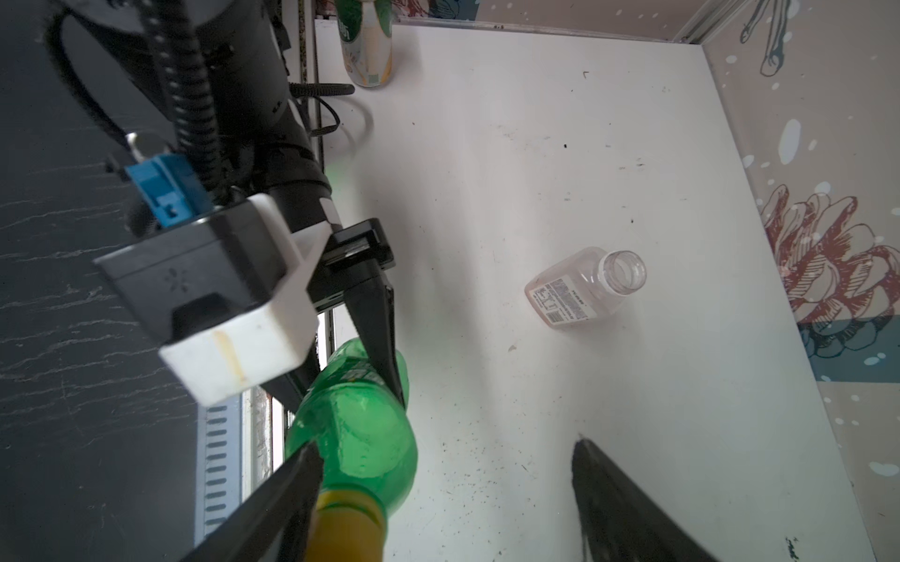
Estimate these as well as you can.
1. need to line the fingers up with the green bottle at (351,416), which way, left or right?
left
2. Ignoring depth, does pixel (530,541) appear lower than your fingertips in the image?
yes
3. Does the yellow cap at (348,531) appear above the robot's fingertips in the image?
no
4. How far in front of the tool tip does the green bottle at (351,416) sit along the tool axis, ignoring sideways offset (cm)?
3.3 centimeters
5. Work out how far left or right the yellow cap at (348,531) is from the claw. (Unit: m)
0.030 meters left
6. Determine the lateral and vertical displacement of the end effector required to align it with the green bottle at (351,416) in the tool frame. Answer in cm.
4.2 centimeters left, then 2.2 centimeters down
